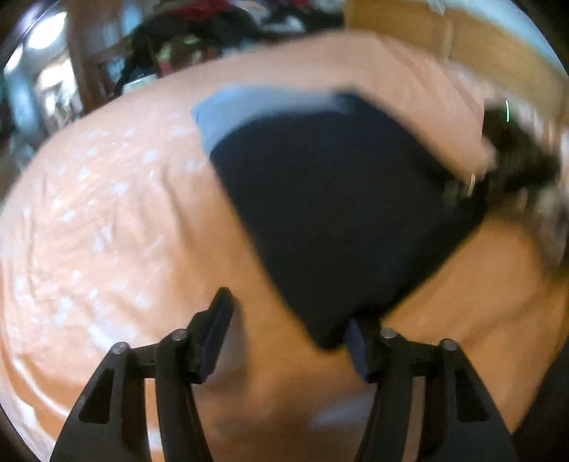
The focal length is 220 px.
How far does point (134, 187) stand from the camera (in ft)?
0.750

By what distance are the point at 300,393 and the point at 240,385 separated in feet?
0.106

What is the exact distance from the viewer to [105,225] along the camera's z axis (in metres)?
0.191

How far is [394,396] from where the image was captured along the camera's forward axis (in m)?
0.045

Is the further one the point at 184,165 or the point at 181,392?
the point at 184,165

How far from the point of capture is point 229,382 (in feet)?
0.323

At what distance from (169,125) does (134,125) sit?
0.416ft

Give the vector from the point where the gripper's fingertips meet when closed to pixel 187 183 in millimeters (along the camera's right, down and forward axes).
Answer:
(-107, -95, 93)

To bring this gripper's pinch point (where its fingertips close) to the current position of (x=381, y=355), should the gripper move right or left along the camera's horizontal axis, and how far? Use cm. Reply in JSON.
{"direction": "right", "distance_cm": 3.6}

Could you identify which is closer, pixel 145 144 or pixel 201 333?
pixel 201 333

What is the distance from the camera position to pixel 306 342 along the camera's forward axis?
0.112 metres

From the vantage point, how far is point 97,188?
238 mm

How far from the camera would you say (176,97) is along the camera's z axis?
450 mm

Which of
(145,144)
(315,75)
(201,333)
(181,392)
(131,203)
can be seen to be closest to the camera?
(181,392)

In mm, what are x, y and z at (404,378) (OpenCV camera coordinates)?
(37, 44, 50)

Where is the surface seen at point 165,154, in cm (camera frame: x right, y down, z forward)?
(-17.2, -12.1, 27.1)

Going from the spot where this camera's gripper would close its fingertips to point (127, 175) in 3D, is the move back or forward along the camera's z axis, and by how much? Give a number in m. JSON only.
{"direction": "forward", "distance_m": 0.116}

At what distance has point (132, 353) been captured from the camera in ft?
0.214

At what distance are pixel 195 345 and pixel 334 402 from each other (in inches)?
3.07

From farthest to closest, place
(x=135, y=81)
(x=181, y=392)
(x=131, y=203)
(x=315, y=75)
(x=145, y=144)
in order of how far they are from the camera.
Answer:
(x=135, y=81) → (x=315, y=75) → (x=145, y=144) → (x=131, y=203) → (x=181, y=392)

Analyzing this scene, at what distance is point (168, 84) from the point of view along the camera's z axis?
58.2 cm

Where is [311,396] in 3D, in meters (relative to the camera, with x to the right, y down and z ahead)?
(0.014, 0.083, 0.094)

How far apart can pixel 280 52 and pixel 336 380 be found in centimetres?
107.5

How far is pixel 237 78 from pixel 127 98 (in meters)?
0.500

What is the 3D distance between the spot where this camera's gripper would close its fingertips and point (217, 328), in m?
0.051

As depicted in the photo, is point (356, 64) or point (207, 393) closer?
point (207, 393)

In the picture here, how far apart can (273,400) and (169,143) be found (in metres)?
0.352
